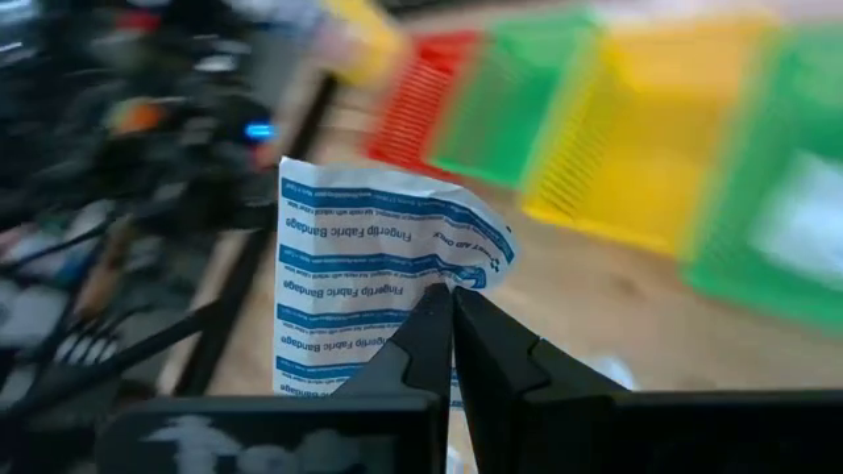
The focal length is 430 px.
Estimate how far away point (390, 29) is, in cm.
58.7
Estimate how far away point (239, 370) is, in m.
0.60
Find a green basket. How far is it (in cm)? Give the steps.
Pixel: (771, 212)
Edge pixels: (763, 62), (763, 310)
Span in pixels = 310 - 62 = 248 px
Physical span: about 14.1 cm
Depth = focal length * physical span / span in pixels = 430 * 14.1 / 248 = 24.4 cm
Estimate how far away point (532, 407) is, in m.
0.06
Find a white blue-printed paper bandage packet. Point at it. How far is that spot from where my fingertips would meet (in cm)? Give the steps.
Where the fingertips would meet: at (461, 311), depth: about 10.9 cm
White blue-printed paper bandage packet: at (387, 232), depth: about 10.4 cm
Ahead = object depth - fingertip depth = 10.4 - 10.9 = -0.5 cm
Right of the fingertips: about -1.8 cm
Down from the fingertips: about -2.0 cm
Total distance = sqrt(ahead^2 + right^2 + down^2) = sqrt((-0.5)^2 + (-1.8)^2 + (-2.0)^2) = 2.7 cm
